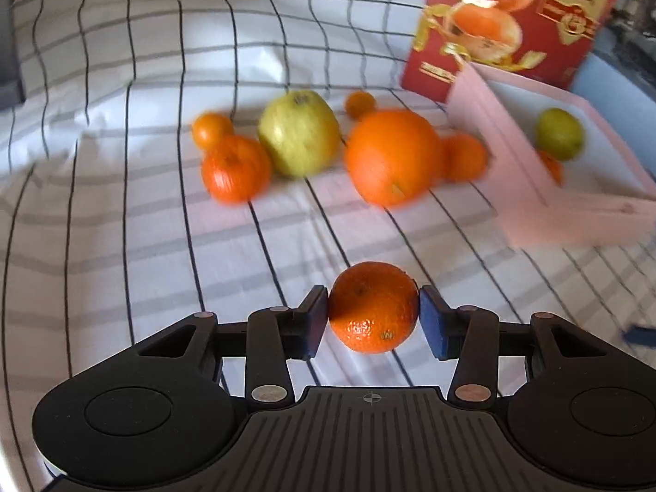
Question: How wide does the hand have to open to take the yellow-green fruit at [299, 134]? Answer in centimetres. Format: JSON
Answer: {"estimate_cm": 5.2}

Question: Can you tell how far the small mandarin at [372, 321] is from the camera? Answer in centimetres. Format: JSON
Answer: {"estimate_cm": 12.5}

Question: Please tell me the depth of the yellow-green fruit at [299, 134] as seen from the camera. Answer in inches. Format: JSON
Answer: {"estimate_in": 8.8}

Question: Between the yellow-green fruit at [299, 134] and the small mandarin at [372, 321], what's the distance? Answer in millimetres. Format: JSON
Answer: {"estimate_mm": 142}

